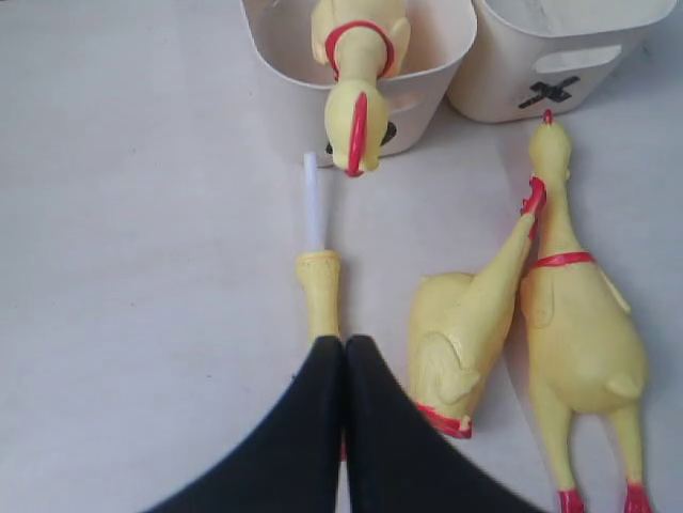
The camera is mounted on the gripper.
[INFO] farther from camera (the spot at (187, 371) vs the spot at (348, 431)): the spot at (187, 371)
[INFO] the spot at (348, 431)–the spot at (497, 202) distance: 452mm
[INFO] the spot at (200, 95) depth: 541mm
[INFO] the spot at (497, 202) or the spot at (528, 247) in front: the spot at (528, 247)
